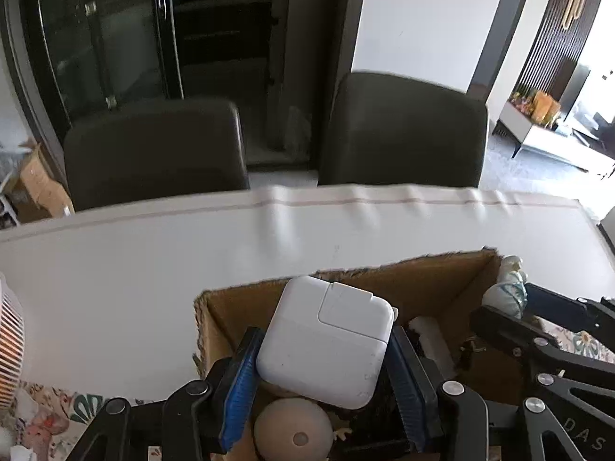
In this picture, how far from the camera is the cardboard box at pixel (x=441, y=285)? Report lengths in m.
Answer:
Depth: 0.235 m.
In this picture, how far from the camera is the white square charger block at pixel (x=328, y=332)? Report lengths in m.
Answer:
Depth: 0.100 m.
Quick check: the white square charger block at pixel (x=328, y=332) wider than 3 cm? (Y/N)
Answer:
Y
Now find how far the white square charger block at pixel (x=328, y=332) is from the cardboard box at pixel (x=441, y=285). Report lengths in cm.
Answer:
Just about 16.7 cm.
